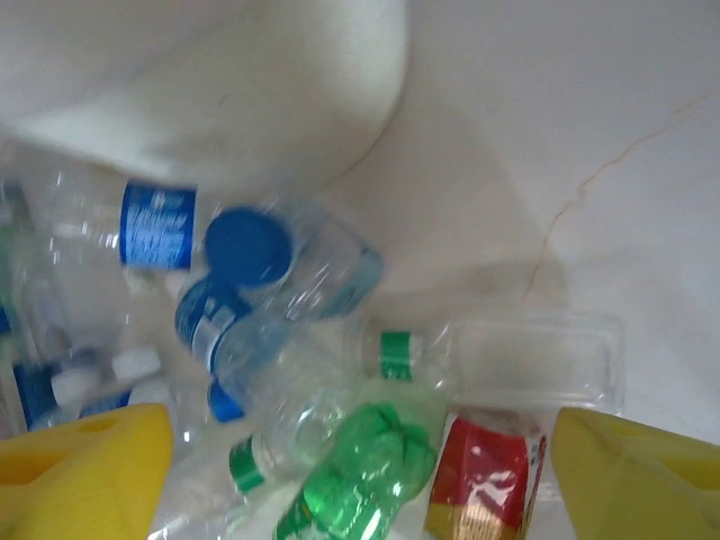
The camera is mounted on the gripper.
<question>Left or right: where is the red-labelled bottle @ (486, 478) relative to the jaws?</question>
<answer>right</answer>
<question>Would moving the gripper 0.075 meters in its pointing direction leave it still before the red-labelled bottle @ (486, 478)? (Y/N)</question>
<answer>Y</answer>
<question>Find the depth of the green bottle @ (366, 473).</question>
<answer>0.26 meters</answer>
<question>The green bottle @ (366, 473) - up or down from the gripper axis in the wrist image?</question>
<answer>down</answer>
